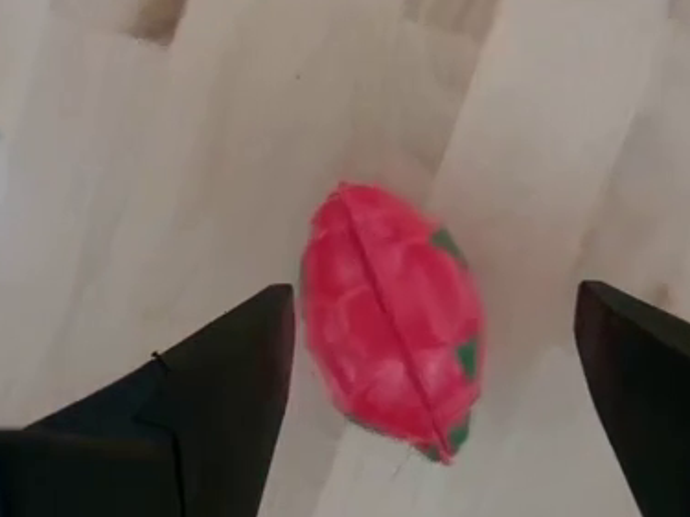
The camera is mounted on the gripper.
> The big oval red toy fruit @ <387, 287> sideways from the fingers: how far? [cm]
Probably 0.8 cm to the left.
> Compute the distance along the gripper's forward axis from the finger tips to the big oval red toy fruit @ <387, 287>. [cm]
That'd be 3.1 cm.
